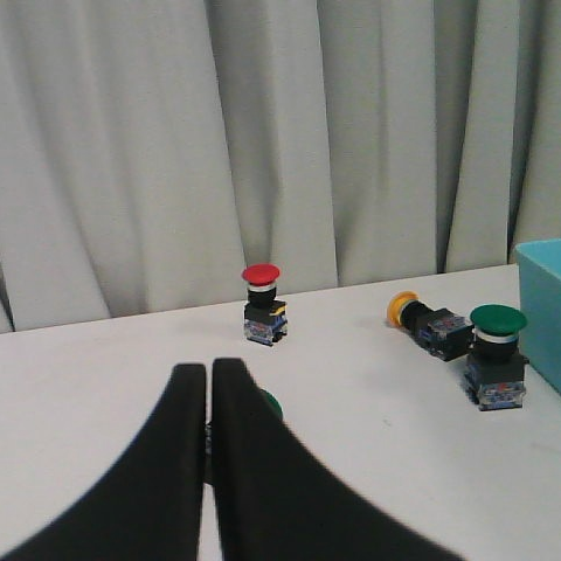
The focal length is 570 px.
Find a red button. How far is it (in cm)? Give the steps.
Location: (262, 274)
Endpoints: (242, 274), (279, 274)
Size in pixels = 279 - 242 = 37 px
Actual size: about 3.6 cm
Distance from the camera = focal length * actual size / size in pixels = 570 * 3.6 / 37 = 55.5 cm
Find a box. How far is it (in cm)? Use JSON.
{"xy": [542, 279], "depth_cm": 44.5}
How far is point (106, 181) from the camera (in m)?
0.634
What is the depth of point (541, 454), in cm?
39.3
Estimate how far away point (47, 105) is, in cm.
59.1
